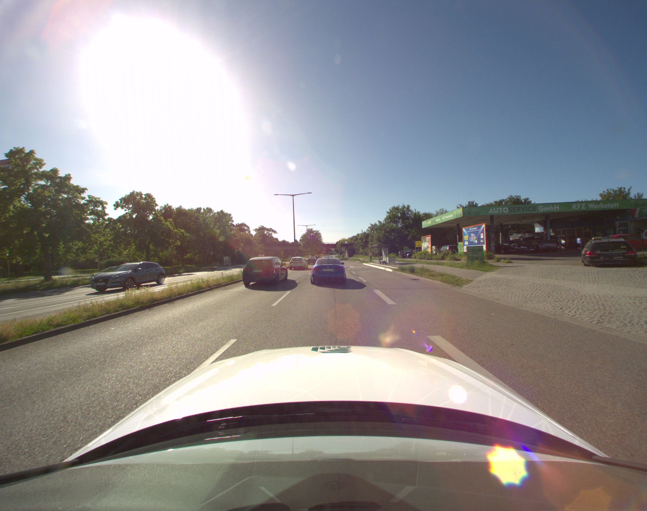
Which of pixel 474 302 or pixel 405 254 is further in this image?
pixel 405 254

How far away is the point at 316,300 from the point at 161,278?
45.5 ft

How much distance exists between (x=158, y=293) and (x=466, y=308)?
9903 millimetres

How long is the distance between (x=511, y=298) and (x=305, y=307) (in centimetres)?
667

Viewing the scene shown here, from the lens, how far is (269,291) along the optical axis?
1065cm

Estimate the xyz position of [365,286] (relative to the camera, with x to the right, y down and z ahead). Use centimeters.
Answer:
(182, 155, 1172)

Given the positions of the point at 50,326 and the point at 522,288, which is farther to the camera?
the point at 522,288

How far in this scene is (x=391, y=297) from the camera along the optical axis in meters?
8.67

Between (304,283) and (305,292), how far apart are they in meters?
3.17

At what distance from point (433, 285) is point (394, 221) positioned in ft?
172

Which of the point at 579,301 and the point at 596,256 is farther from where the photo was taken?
the point at 596,256

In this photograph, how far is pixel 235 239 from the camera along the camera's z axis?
5892 centimetres

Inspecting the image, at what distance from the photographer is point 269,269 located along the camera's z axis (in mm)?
11883

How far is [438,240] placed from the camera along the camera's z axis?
57.5 metres

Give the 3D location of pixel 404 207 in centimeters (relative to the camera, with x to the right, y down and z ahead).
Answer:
(2004, -1193, 6301)

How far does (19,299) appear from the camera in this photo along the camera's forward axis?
43.1 feet

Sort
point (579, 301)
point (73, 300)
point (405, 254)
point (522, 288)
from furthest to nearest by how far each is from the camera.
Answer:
point (405, 254)
point (73, 300)
point (522, 288)
point (579, 301)

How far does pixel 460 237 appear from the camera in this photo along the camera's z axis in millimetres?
37427

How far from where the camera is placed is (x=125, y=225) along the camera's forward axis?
34043mm

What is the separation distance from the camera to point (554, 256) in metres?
21.8

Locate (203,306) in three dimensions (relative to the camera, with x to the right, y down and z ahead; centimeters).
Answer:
(-396, 163, 768)

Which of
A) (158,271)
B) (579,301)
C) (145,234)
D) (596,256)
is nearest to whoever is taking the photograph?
(579,301)

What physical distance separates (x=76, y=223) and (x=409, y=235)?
55.8 m
